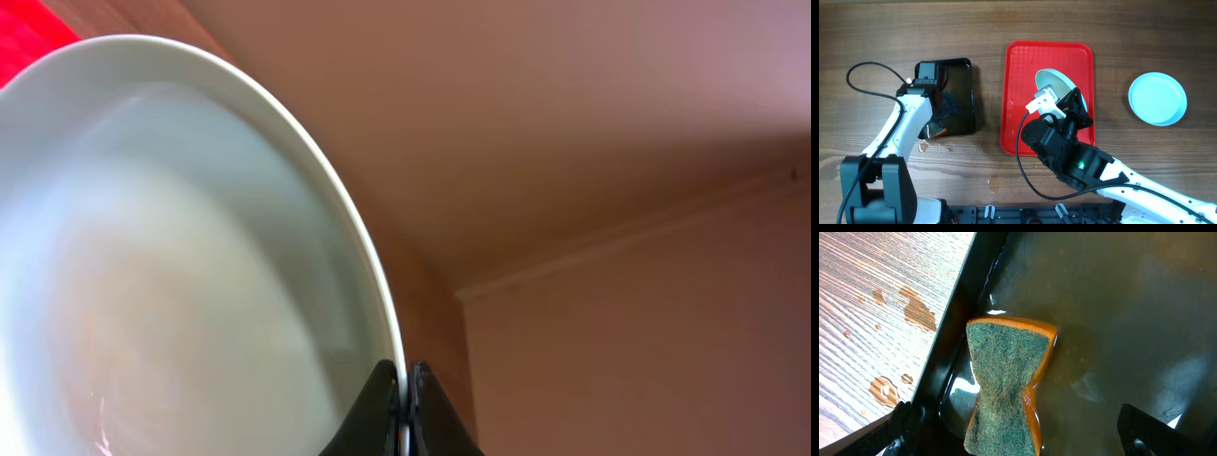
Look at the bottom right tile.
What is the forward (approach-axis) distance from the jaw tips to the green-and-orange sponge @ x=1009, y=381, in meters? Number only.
0.027
